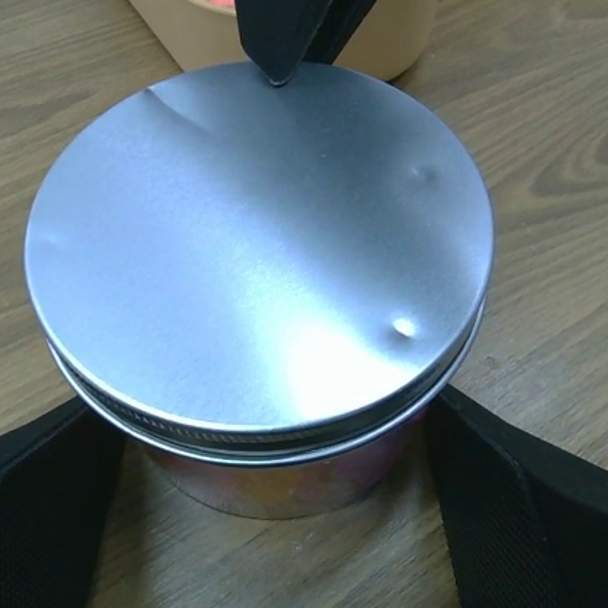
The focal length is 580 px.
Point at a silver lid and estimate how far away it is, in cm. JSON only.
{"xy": [257, 257], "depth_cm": 9.4}
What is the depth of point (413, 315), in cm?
8.8
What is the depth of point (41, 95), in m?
0.219
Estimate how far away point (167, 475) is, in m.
0.138
